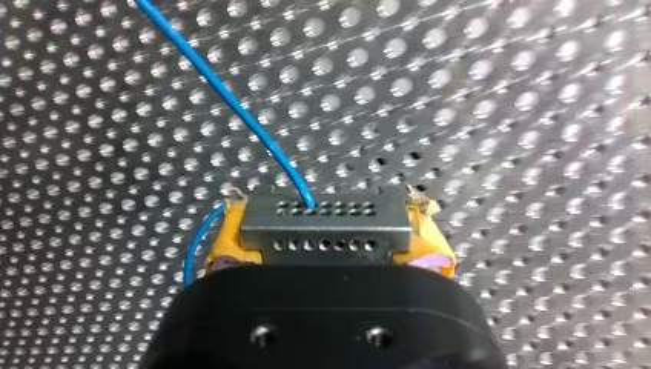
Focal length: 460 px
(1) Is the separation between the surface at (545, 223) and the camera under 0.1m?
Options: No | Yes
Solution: No
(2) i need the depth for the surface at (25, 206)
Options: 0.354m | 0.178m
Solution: 0.354m
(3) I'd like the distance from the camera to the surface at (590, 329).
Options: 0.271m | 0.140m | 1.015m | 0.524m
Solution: 0.271m
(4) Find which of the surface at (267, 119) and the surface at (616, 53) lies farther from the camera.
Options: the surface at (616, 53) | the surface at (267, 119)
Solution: the surface at (267, 119)
